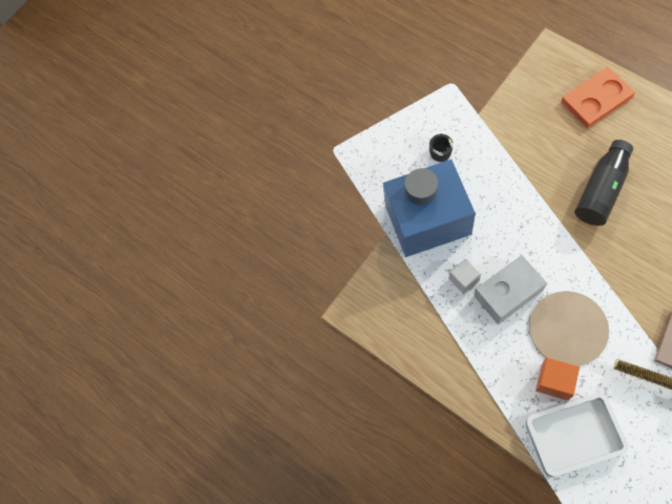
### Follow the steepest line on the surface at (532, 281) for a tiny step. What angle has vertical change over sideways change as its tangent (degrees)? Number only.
0

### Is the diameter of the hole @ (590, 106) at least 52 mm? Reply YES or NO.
NO

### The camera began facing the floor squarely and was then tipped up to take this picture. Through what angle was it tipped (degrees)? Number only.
22

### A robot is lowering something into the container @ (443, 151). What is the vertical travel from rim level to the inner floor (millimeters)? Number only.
19

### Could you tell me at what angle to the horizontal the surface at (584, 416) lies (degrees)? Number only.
0

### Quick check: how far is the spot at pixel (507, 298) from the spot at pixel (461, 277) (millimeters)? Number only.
65

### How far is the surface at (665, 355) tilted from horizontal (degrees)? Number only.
2

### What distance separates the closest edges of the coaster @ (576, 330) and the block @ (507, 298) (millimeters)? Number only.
8

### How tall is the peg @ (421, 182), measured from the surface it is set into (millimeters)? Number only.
23

